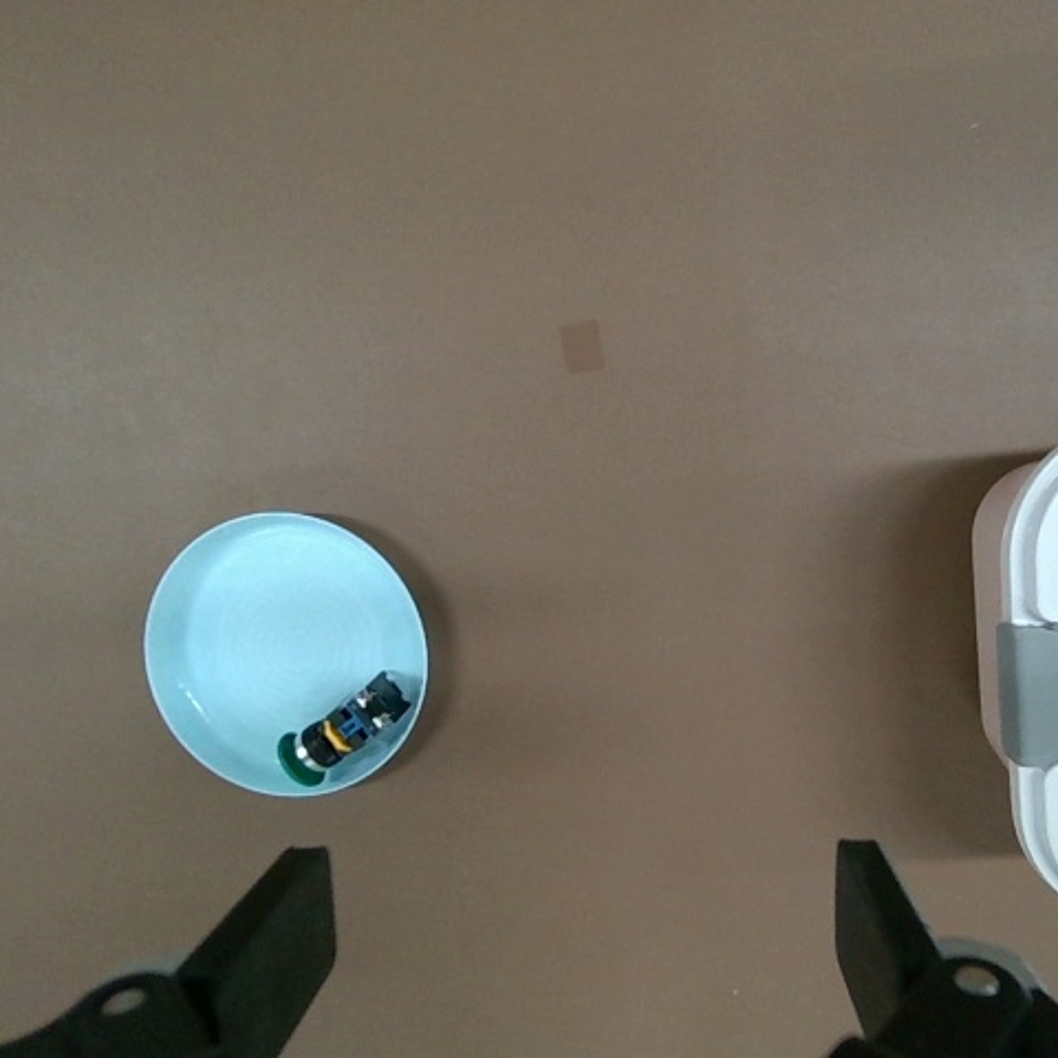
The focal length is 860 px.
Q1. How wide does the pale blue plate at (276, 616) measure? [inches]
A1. Approximately 7.3 inches.

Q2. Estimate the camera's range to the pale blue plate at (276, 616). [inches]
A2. Approximately 21.8 inches.

